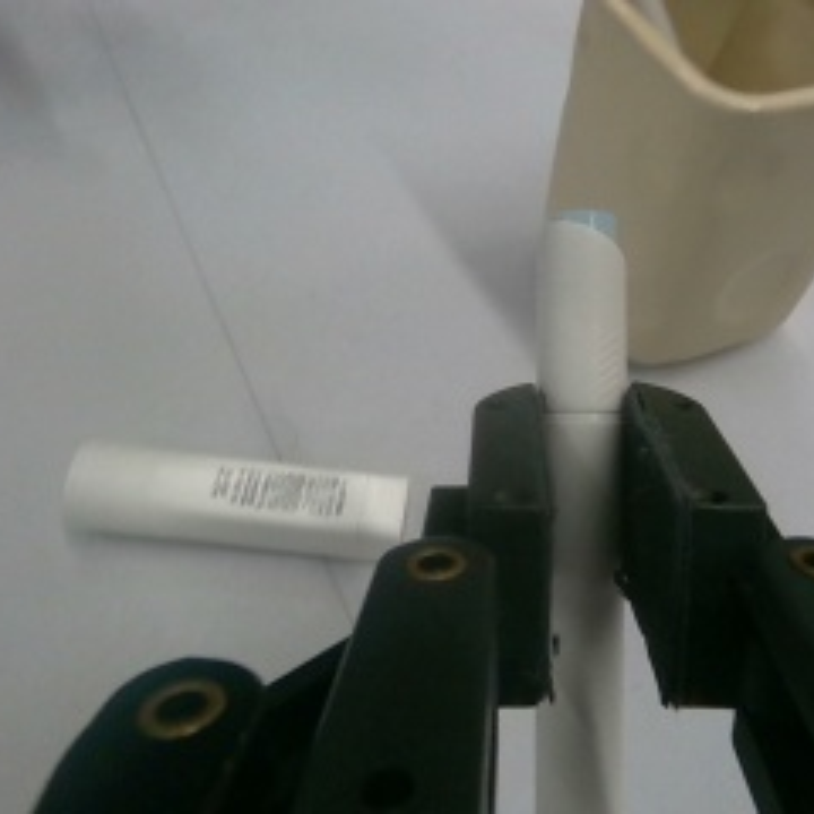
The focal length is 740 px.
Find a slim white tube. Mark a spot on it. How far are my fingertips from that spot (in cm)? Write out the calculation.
Where the fingertips would meet: pixel (576, 449), depth ≈ 11.2 cm
Slim white tube: pixel (140, 493), depth ≈ 19.2 cm
Forward = object depth − fingertip depth = 19.2 − 11.2 = 8.0 cm
Right of the fingertips ≈ -10.8 cm
Down from the fingertips ≈ 1.6 cm
Total distance = √(forward² + right² + down²) = √(8.0² + (-10.8)² + 1.6²) = 13.5 cm
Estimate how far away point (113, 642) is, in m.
0.189
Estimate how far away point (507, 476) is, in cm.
7.9
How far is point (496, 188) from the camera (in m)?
0.318
